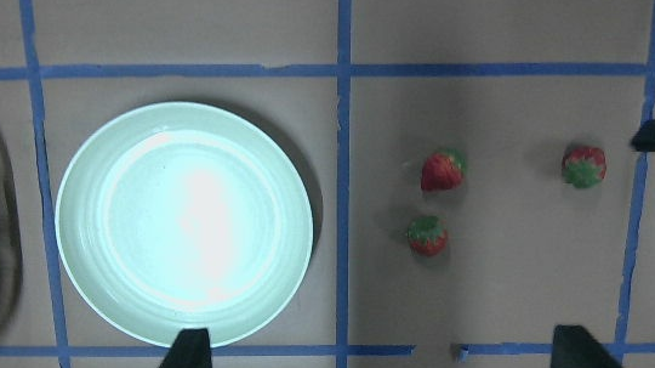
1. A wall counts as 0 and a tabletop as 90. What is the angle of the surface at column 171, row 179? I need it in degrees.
About 89°
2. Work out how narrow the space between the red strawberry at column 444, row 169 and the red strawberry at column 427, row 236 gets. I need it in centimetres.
About 2.2 centimetres
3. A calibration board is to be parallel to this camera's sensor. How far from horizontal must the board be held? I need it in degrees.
About 11°
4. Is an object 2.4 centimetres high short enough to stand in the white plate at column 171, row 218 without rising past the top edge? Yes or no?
No
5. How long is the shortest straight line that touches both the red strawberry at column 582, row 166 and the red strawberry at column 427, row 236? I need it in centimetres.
About 9.8 centimetres
